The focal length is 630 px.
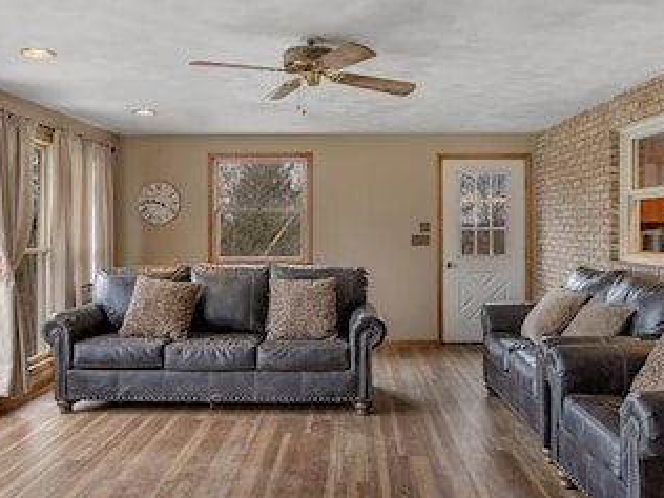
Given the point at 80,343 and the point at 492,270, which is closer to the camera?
the point at 80,343

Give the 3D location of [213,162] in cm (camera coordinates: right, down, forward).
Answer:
(-130, -95, 686)

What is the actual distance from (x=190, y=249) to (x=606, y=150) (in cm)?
431

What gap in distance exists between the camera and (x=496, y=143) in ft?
22.0

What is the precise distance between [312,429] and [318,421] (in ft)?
0.60

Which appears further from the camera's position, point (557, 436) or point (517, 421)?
point (517, 421)

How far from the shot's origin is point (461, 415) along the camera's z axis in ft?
14.3

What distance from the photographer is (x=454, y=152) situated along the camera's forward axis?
6756mm

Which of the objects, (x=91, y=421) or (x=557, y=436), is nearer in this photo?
(x=557, y=436)

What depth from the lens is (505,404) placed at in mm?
4562

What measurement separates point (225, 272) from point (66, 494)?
236 centimetres

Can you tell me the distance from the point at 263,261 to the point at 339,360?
8.61 ft

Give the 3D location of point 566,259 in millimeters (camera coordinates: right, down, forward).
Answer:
(2222, 93, 5892)

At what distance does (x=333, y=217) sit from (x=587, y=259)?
2.67m

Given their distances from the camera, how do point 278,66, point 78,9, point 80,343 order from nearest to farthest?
point 78,9 → point 278,66 → point 80,343

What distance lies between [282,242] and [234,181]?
2.82 feet

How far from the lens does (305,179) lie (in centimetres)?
684

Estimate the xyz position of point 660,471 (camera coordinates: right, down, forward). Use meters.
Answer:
(1.22, 0.83, 2.34)

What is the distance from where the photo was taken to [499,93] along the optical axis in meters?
4.68

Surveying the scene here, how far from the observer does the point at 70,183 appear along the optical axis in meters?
5.69

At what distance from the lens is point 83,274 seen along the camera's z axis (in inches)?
236

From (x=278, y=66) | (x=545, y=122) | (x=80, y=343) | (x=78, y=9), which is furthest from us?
(x=545, y=122)

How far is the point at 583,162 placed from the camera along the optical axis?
547 cm
